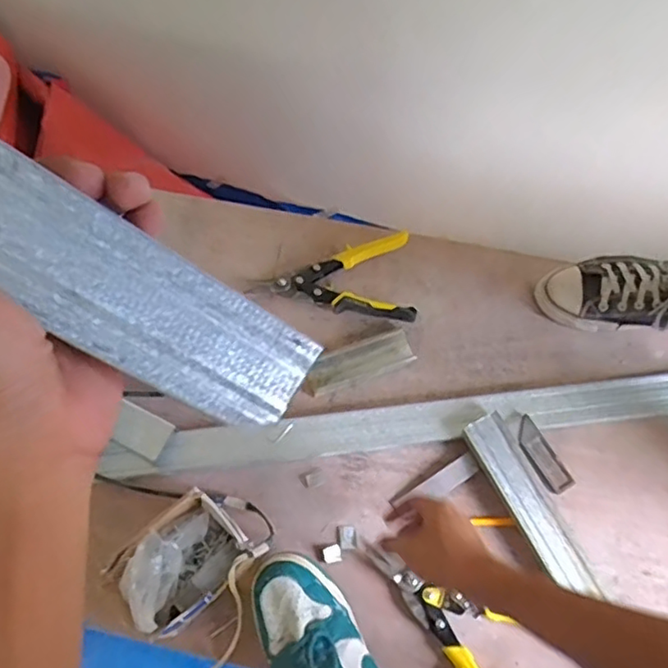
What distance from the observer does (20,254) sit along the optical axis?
211mm

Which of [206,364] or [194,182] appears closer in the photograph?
[206,364]

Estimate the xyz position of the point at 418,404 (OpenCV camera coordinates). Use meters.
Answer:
(0.108, 0.091, 0.771)

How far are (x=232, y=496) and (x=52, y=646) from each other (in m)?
0.55

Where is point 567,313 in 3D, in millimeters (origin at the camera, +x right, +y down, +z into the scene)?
(317, -27, 818)

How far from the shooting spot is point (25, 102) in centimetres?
149.2

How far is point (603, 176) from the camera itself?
133.6cm

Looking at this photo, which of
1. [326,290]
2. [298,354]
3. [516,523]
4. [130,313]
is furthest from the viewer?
[326,290]

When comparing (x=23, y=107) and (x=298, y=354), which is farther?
(x=23, y=107)

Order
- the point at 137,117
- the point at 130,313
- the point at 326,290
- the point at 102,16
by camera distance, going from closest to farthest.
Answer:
the point at 130,313 < the point at 326,290 < the point at 102,16 < the point at 137,117

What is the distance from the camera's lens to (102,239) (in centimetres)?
22.1

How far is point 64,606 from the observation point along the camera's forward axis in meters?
0.22

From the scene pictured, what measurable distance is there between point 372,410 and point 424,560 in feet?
0.85

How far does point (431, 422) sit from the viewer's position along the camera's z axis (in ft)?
2.52

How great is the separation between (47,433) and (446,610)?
0.59 meters

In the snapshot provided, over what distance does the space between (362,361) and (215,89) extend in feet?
3.25

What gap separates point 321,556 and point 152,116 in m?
1.34

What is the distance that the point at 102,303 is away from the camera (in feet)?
0.73

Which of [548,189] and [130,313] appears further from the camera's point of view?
[548,189]

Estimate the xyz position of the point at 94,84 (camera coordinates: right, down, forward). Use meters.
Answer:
(-0.630, -0.658, 1.586)

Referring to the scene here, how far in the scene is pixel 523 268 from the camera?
861mm

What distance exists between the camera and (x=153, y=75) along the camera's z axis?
1.51 m

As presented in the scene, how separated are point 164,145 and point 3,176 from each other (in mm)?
1622
